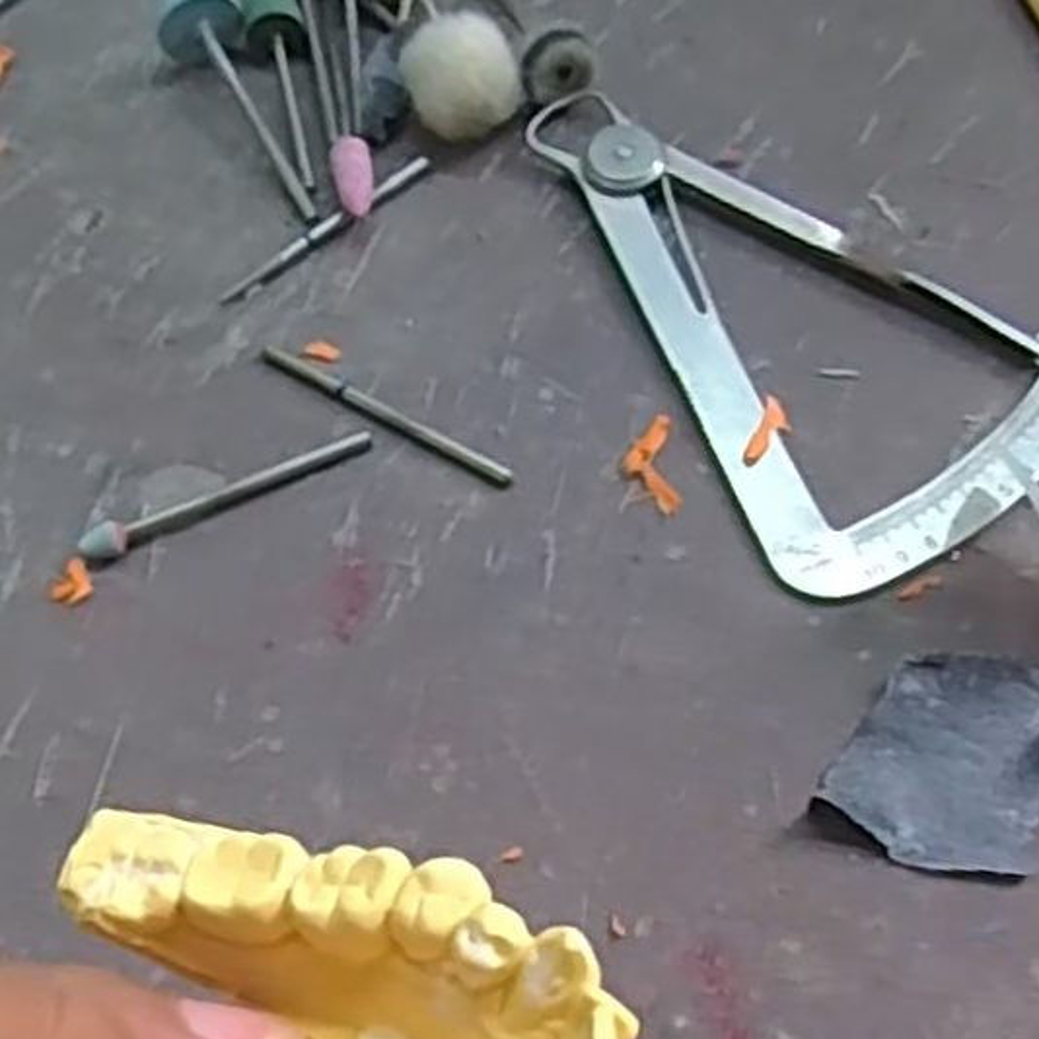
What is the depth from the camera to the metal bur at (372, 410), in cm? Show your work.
Opposite edges: (264, 350), (512, 484)
Actual span parallel to the image plane ~ 4.1 cm
Span in pixels = sqrt((512 - 264)**2 + (484 - 350)**2) = 282 px
Focal length ~ 1360 px
Distance from the camera = focal length * actual span / span in pixels = 1360 * 4.1 / 282 = 19.8 cm
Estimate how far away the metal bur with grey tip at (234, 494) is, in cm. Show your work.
Opposite edges: (77, 553), (363, 432)
Actual span parallel to the image plane ~ 4.4 cm
Span in pixels = sqrt((363 - 77)**2 + (553 - 432)**2) = 311 px
Distance from the camera = focal length * actual span / span in pixels = 1360 * 4.4 / 311 = 19.2 cm
